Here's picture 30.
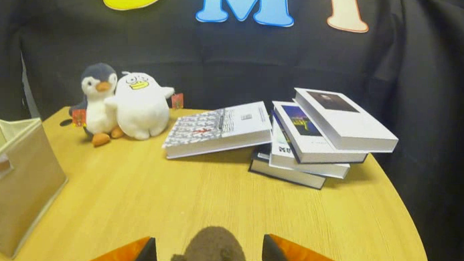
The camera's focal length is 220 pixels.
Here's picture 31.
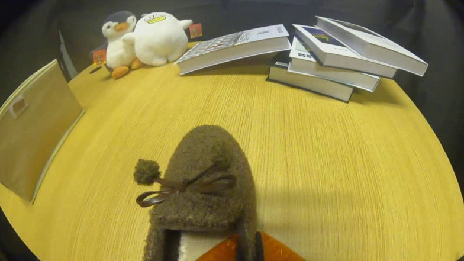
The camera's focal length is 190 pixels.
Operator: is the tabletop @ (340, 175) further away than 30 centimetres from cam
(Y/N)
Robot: N
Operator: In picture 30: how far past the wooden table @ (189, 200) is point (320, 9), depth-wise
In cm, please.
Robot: about 27.8 centimetres
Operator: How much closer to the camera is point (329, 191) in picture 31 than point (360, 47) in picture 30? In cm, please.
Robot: 50.2 centimetres
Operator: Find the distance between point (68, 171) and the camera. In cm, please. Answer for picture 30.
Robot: about 41.7 centimetres
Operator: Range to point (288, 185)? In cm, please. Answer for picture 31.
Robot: about 20.3 centimetres
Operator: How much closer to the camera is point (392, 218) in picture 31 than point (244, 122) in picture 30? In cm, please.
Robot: 32.2 centimetres
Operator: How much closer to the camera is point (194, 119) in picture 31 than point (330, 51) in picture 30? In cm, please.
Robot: 42.3 centimetres
